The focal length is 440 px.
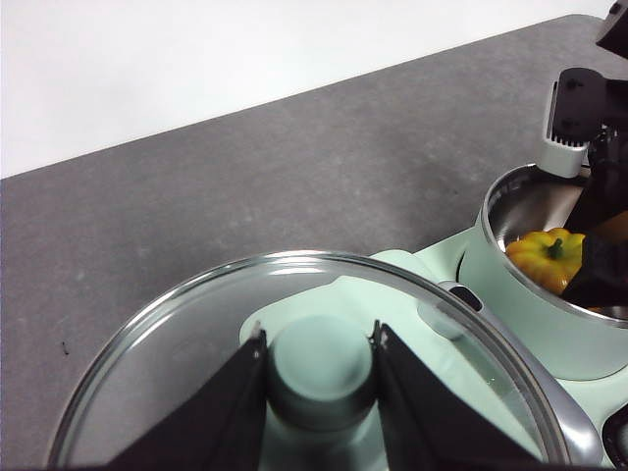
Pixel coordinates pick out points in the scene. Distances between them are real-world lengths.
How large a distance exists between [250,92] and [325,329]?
58.9cm

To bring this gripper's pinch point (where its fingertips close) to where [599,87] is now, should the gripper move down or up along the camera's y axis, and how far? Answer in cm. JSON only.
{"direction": "up", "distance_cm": 12.5}

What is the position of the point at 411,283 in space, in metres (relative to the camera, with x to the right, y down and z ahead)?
(0.039, 0.020, 0.191)

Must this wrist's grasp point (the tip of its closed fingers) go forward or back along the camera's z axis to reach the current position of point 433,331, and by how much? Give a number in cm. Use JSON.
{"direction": "forward", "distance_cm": 5.6}

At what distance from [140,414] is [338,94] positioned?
61.9cm

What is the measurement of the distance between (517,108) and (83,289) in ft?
2.08

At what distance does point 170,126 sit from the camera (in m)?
0.62

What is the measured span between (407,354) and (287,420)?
34 mm

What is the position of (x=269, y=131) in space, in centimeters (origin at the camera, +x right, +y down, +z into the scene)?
(-7.4, -14.8, 63.2)

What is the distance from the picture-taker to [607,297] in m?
0.28

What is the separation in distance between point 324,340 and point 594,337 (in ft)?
0.83

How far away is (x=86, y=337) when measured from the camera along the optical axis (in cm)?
41.6

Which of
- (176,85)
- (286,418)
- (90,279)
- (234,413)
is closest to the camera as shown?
(234,413)

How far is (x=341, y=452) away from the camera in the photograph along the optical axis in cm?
11.6

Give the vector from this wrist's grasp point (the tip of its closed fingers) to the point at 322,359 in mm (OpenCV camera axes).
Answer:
(-1, 2, -10)

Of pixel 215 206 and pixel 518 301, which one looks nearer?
pixel 518 301

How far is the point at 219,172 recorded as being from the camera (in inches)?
22.53

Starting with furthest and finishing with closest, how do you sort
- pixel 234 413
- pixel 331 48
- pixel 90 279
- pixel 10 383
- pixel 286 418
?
1. pixel 331 48
2. pixel 90 279
3. pixel 10 383
4. pixel 286 418
5. pixel 234 413

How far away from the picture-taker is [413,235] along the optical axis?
19.99 inches

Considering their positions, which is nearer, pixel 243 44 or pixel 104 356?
pixel 104 356

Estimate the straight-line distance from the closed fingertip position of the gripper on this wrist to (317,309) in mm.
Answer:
65

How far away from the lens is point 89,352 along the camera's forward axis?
0.41 metres

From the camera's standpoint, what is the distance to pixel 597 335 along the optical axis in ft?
0.96

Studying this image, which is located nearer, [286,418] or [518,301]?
[286,418]

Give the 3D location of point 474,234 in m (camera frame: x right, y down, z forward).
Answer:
(0.123, -0.002, 0.359)

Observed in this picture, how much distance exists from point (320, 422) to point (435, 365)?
0.08m

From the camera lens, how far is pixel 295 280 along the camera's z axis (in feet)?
0.63
